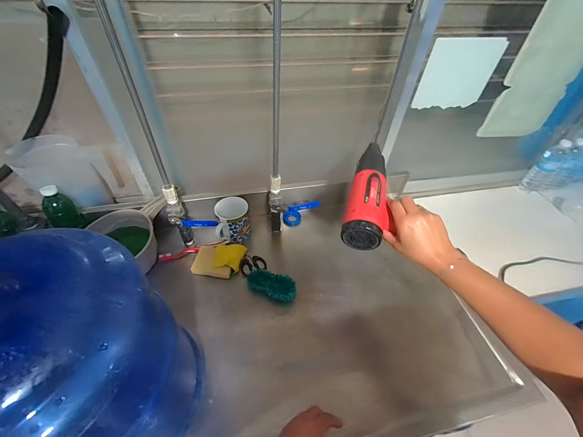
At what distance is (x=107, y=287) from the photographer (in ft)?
0.89

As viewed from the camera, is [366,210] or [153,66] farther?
[153,66]

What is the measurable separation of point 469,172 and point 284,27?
0.98 meters

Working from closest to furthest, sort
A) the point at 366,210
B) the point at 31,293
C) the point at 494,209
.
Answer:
the point at 31,293 < the point at 366,210 < the point at 494,209

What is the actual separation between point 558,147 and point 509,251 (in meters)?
0.48

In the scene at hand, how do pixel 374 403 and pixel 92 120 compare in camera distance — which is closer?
pixel 374 403

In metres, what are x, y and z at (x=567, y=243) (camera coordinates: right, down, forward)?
(1.041, 0.096, 1.017)

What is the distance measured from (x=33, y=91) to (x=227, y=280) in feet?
2.27

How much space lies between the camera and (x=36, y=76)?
0.69 m

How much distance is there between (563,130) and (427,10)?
0.84m

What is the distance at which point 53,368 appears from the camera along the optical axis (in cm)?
22.1

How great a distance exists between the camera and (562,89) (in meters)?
0.77

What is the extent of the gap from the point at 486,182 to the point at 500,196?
3.17 inches

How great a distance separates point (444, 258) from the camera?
0.42 m

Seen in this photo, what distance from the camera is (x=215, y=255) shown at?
69.5 centimetres

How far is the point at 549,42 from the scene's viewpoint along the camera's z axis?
70.6 cm

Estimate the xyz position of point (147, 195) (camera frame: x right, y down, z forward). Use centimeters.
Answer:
(-43.1, -7.0, 80.8)

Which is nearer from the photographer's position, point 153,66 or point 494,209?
point 153,66

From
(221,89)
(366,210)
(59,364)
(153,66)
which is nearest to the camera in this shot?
(59,364)

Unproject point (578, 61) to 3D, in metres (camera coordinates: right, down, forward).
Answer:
(0.789, -0.432, 0.742)

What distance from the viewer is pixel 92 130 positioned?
0.66 metres

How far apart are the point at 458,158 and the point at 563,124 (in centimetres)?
33.9

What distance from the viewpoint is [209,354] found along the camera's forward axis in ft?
1.89
